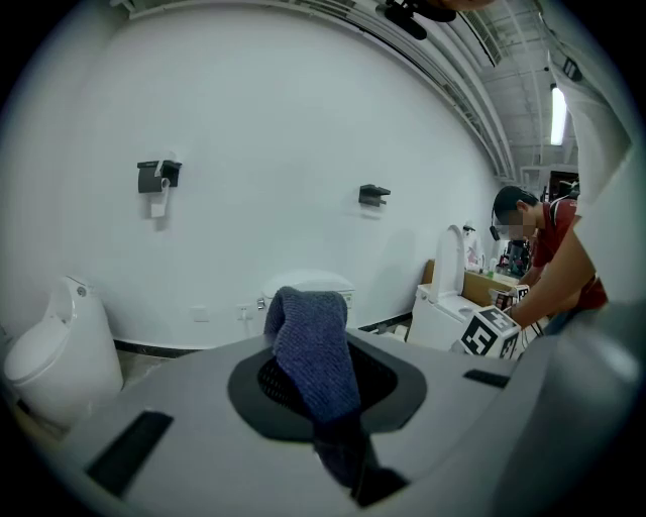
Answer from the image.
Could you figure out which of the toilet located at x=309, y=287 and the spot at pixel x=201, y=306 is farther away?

spot at pixel x=201, y=306

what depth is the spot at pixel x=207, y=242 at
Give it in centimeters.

62.0

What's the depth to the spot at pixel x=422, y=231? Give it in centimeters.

117.4

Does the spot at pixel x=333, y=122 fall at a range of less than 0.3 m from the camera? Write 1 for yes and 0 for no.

0

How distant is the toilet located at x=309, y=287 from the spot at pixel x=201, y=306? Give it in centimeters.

62.2

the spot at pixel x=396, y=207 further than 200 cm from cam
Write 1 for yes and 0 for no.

0

